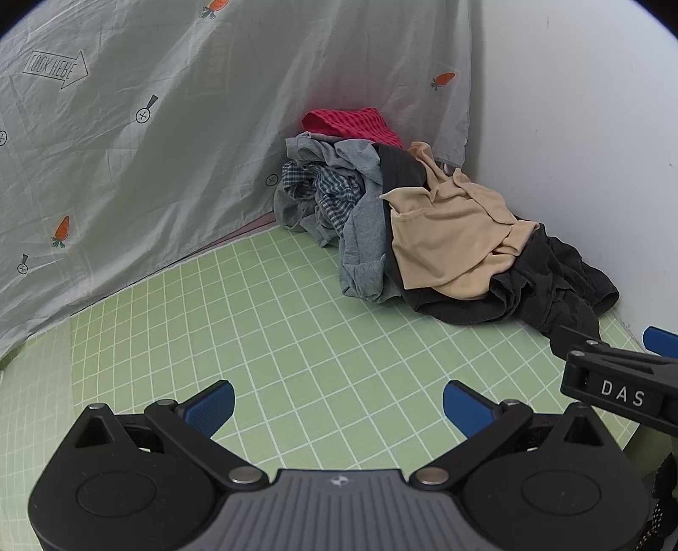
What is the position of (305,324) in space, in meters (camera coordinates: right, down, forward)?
(-0.048, 0.023, 0.453)

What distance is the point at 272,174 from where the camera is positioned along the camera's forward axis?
1.890 ft

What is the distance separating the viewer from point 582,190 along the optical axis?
1.328 ft

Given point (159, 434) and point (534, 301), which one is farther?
point (534, 301)

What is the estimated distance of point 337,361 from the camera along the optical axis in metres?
0.410

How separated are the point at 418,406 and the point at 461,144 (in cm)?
56.7

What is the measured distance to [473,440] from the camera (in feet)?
0.233

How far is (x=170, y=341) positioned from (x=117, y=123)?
38.3cm

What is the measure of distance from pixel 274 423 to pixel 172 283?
0.351 metres

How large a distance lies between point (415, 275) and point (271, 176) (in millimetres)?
369

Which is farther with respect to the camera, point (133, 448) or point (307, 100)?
point (307, 100)

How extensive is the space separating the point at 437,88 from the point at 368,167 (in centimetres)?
36.2

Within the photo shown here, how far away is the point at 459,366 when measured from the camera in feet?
1.278

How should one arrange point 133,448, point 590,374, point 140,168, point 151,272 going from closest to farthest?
point 133,448 < point 590,374 < point 140,168 < point 151,272

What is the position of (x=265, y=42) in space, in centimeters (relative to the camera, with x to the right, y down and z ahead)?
(-12.2, -44.3, 37.4)

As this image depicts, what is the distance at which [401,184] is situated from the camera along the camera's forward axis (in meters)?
0.415

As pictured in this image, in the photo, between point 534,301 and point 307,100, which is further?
point 307,100

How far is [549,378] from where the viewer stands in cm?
36.0

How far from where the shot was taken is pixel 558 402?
1.096 ft

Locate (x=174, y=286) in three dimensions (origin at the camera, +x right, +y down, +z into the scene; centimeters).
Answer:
(-30.7, -4.2, 53.3)

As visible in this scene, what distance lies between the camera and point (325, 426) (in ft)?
1.157

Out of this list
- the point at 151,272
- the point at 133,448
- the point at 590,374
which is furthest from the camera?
the point at 151,272

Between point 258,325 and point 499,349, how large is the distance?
1.150 feet
